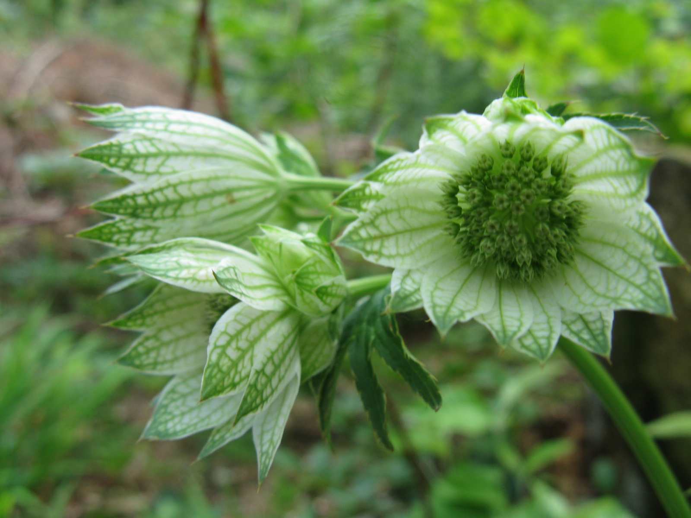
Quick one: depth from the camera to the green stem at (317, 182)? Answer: 8.0 cm or so.
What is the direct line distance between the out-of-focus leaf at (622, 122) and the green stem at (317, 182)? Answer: It comes to 3.4 cm.
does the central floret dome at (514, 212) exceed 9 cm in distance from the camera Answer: no
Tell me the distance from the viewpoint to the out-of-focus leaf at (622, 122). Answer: Somewhere near 6.2 cm.
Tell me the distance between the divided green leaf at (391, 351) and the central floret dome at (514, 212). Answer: ~1.9 cm
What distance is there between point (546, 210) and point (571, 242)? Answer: Looks like 0.4 cm.
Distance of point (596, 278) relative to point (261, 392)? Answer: They're about 3.3 cm apart.
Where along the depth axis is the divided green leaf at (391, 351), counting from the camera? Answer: I'd say 6.7 cm.
